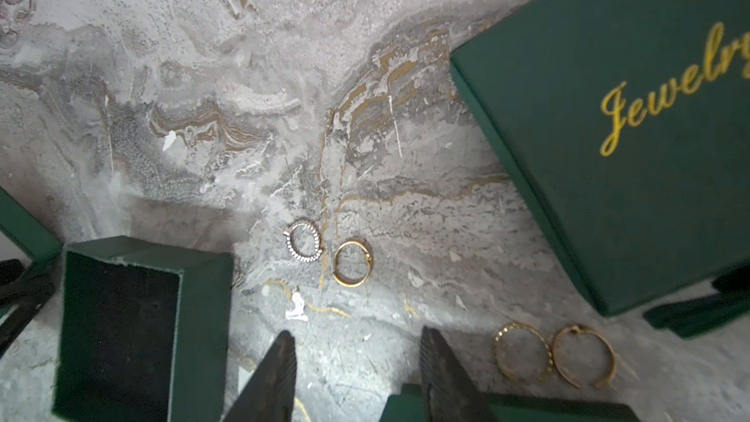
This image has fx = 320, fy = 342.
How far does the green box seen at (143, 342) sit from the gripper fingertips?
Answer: 14.3 centimeters
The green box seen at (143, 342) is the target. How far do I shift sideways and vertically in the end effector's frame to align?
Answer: left by 11.7 centimeters; down by 6.6 centimeters
